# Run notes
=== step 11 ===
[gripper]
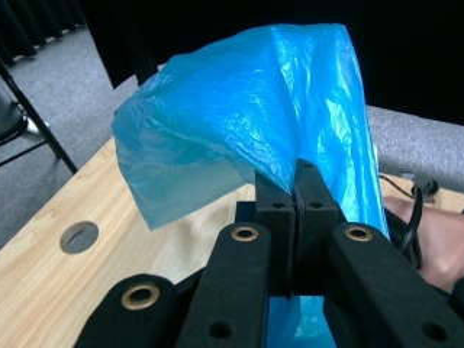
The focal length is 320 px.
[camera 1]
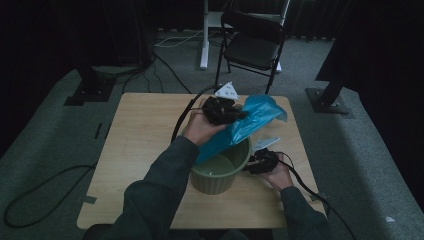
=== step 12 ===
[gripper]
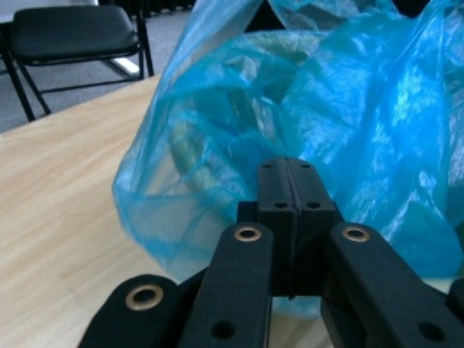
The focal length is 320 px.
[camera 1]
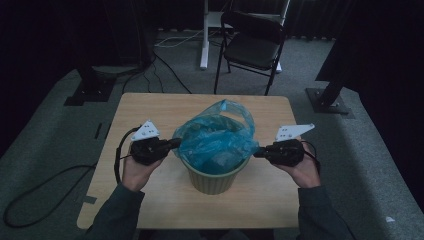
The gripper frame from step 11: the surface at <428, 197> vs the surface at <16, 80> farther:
the surface at <16, 80>
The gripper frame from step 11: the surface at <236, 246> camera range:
7 cm
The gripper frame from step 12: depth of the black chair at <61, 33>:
106 cm
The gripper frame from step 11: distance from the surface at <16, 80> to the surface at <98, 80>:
48 cm
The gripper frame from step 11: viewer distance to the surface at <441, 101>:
108 cm
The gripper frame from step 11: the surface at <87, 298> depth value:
38 cm
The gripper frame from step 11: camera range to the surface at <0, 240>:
117 cm
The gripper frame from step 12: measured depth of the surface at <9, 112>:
146 cm
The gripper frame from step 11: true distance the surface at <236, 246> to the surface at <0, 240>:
139 cm
